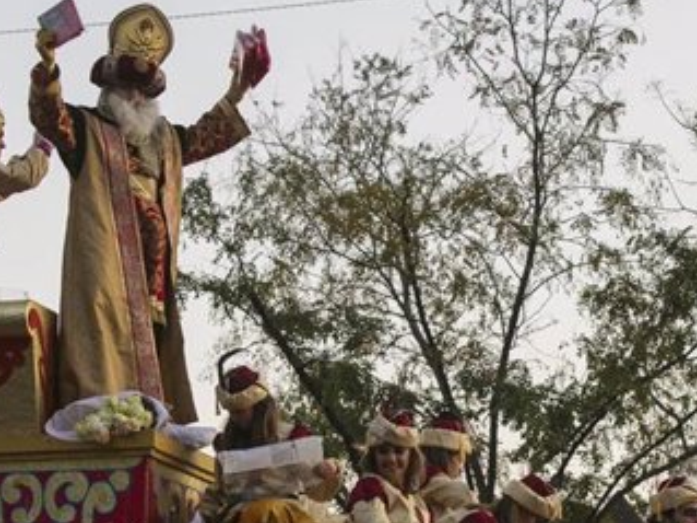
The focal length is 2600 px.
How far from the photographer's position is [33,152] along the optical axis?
1241 cm

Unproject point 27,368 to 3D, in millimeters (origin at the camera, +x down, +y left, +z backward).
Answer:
(472, 1415, -11466)

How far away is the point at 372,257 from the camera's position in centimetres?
2355

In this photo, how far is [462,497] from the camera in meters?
12.1

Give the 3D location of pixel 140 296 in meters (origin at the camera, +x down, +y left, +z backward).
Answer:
(0.16, 0.97, -12.11)

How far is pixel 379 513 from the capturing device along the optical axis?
10793 mm

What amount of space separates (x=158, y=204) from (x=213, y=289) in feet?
36.7

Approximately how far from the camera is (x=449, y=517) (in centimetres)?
1159

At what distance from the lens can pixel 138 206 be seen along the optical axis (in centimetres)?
1237

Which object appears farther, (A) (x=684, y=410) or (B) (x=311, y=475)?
(A) (x=684, y=410)

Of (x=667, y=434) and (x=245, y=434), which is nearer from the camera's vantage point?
(x=245, y=434)

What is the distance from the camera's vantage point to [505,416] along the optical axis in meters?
23.0

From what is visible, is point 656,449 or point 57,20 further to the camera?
point 656,449

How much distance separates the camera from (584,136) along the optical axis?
23612 millimetres

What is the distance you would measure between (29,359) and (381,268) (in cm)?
1226

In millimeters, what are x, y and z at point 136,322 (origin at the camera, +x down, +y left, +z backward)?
(283, 978, -12001)

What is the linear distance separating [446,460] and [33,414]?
2175 millimetres

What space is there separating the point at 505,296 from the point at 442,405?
126 centimetres

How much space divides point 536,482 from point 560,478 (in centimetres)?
1106

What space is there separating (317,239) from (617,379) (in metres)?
3.12

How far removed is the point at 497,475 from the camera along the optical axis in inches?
903
